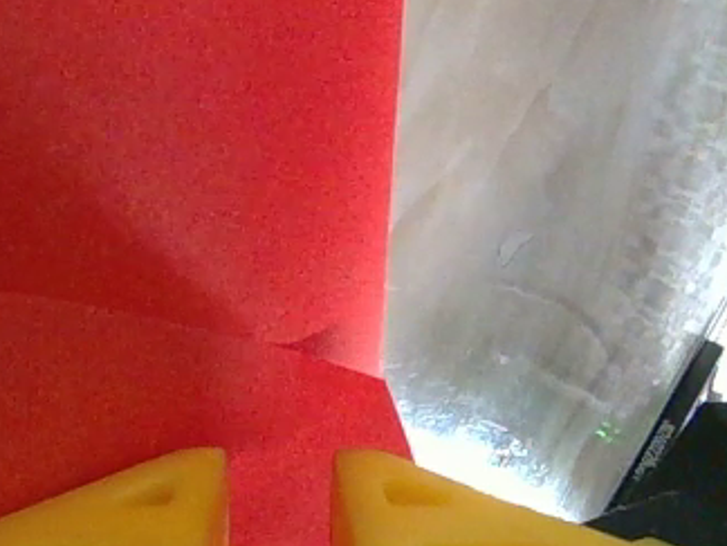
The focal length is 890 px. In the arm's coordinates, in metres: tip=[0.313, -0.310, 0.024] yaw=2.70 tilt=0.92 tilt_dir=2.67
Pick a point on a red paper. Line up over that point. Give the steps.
Red paper: pixel (137, 117)
Where the gripper would land: (249, 475)
Offset right in the image ≈ -0.008 m
Offset up in the image ≈ 0.044 m
Image right, in the arm's axes = (cos(yaw), sin(yaw)) = (cos(2.70), sin(2.70)) = (-0.904, 0.427)
Image up, in the arm's axes = (-sin(yaw), cos(yaw)) = (-0.427, -0.904)
Move = offset right * image right + offset up * image up = -0.008 * (-0.904, 0.427) + 0.044 * (-0.427, -0.904) = (-0.012, -0.043) m
Target = tip + move = (0.313, -0.310) + (-0.012, -0.043) = (0.301, -0.353) m
Distance to move = sqrt((-0.012)^2 + (-0.043)^2) = 0.045 m
Lined up before the move (within 0.02 m)? 0.045 >= 0.02, so no
